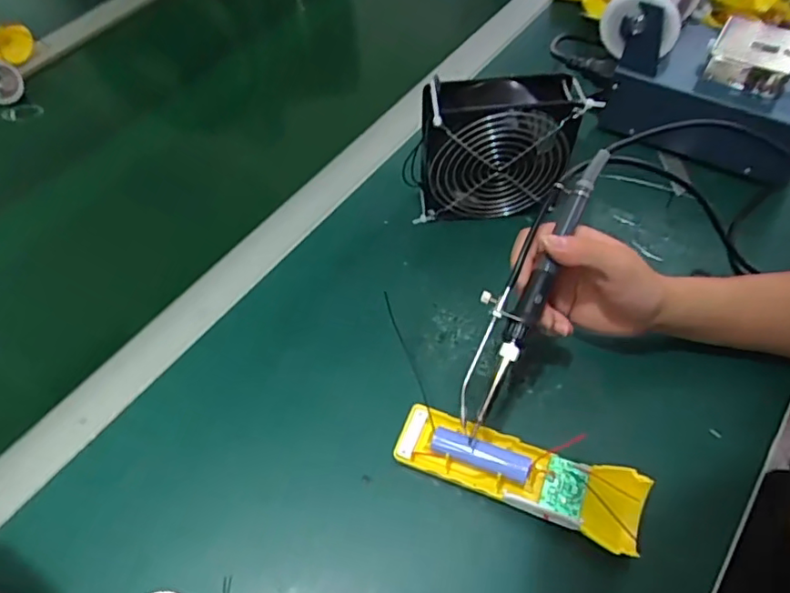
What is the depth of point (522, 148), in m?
0.465
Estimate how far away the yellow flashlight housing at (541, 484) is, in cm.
38.6
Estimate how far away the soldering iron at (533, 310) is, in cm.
38.0
